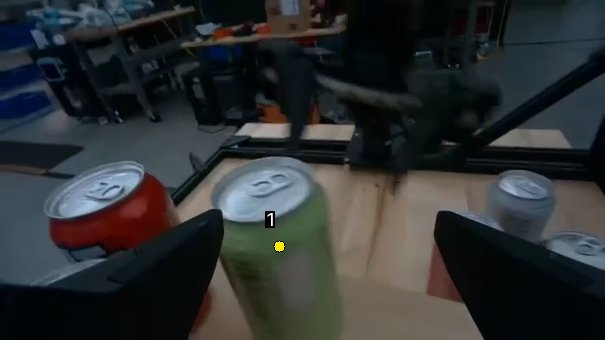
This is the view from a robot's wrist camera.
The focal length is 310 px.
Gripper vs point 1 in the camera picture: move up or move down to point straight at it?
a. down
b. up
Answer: a
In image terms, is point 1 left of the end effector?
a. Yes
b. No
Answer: a
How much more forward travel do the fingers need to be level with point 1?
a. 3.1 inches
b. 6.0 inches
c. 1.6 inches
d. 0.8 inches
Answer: d
